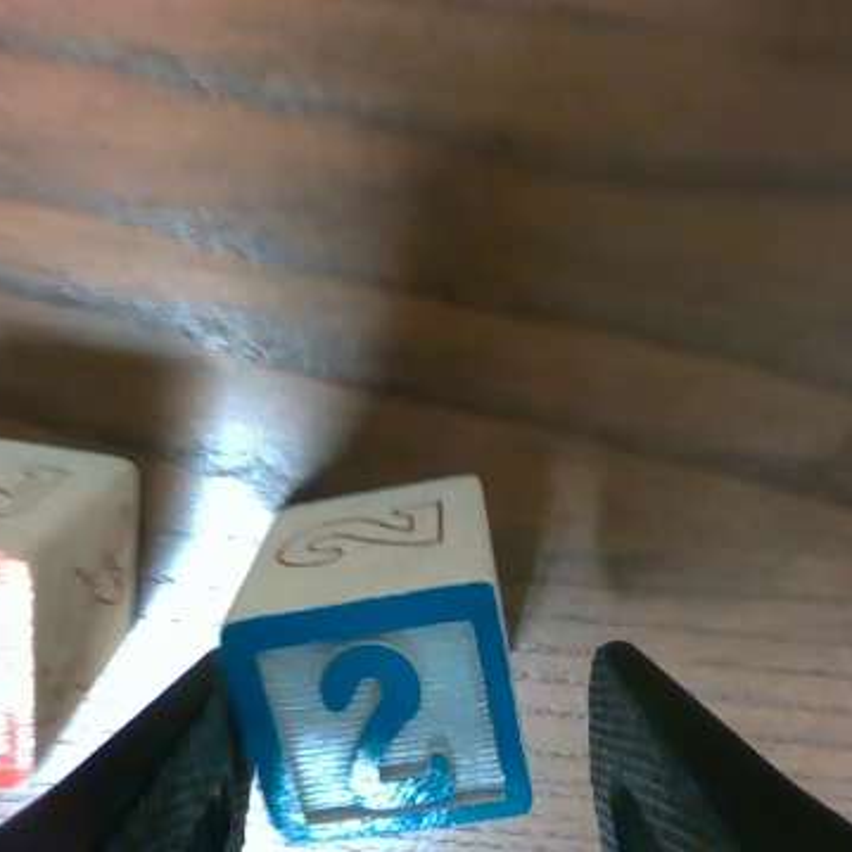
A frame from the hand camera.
What is the lateral distance, with direction, from the gripper tips to the pale block at [361, 630] (centimeters)?
left 0.5 cm
Does the hand have to go higher or lower in its camera image to point at the pale block at [361, 630]?
up
